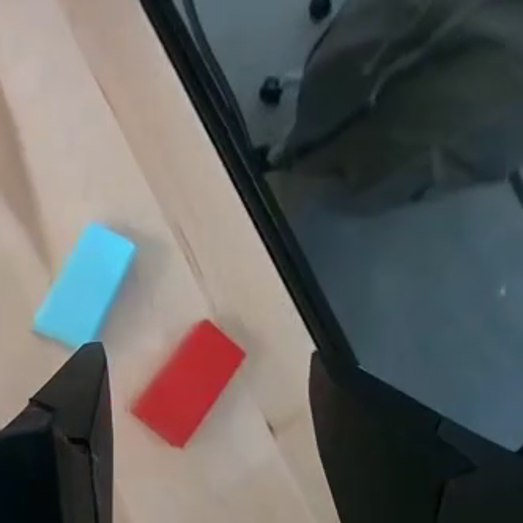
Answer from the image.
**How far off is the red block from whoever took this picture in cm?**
26 cm

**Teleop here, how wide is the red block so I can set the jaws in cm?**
3 cm

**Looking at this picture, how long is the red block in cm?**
6 cm

